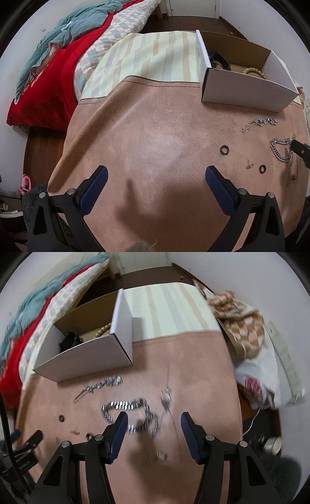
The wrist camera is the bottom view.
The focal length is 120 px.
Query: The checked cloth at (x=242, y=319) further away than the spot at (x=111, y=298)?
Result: yes
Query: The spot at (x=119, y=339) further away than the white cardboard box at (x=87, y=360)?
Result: no
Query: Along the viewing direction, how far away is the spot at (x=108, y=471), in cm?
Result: approximately 12.5 cm
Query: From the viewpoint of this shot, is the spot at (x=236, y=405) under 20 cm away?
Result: yes
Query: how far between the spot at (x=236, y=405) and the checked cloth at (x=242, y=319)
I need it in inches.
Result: approximately 22.4 in
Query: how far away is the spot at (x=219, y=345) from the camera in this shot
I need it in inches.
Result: approximately 6.5 in
